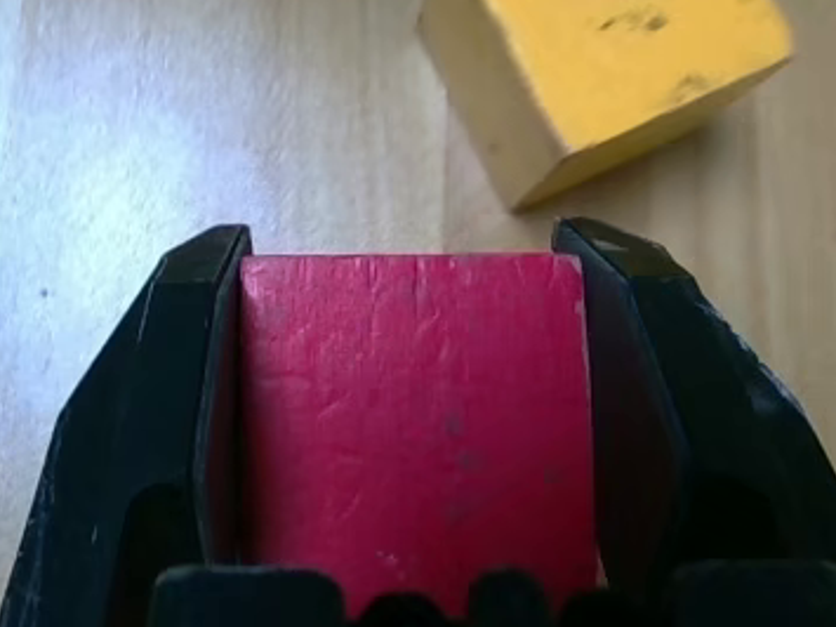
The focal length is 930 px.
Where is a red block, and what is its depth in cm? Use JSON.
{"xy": [418, 418], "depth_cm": 10.2}
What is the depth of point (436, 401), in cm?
10.2
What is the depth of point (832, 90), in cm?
17.3
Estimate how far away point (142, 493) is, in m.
0.08
